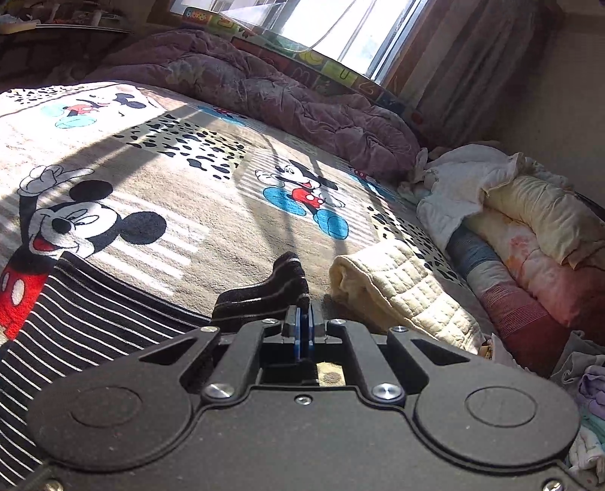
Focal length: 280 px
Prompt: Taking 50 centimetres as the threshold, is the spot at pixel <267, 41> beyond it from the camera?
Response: yes

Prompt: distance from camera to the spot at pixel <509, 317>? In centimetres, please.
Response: 48.4 centimetres

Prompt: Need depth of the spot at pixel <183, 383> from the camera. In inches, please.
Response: 2.4 inches

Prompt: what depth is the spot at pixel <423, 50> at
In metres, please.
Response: 1.222 metres

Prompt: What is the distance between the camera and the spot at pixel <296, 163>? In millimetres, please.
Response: 788 millimetres

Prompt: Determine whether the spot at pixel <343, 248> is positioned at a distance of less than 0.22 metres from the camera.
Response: no

